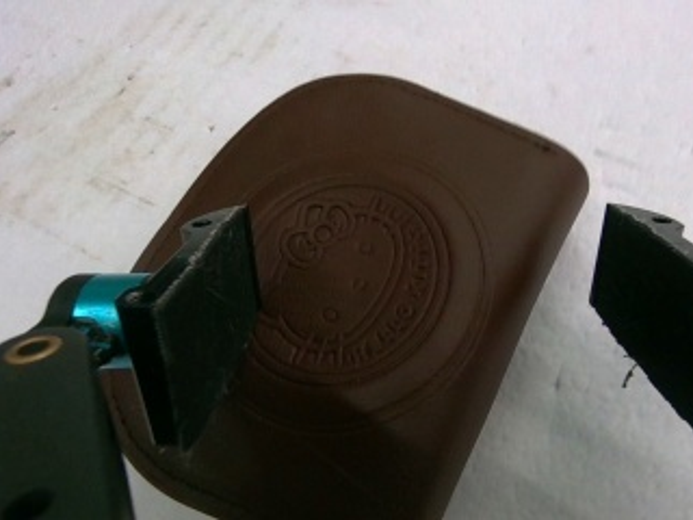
**Next, the distance between the surface at [475, 360] and the pouch at [384, 269]. Give it in inches. A rough figure will do.**
1

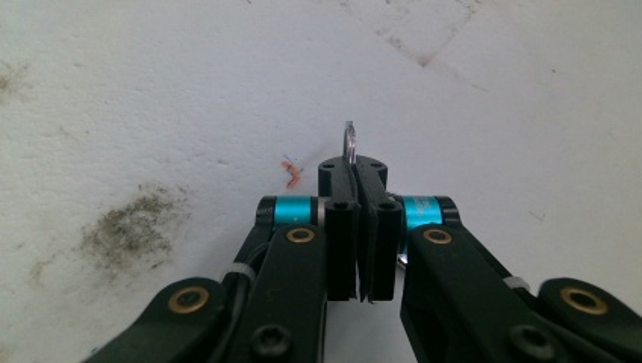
**Next, the distance between the surface at [353, 241] and the surface at [364, 321]. Give it in inches. A rough figure will do.**
2

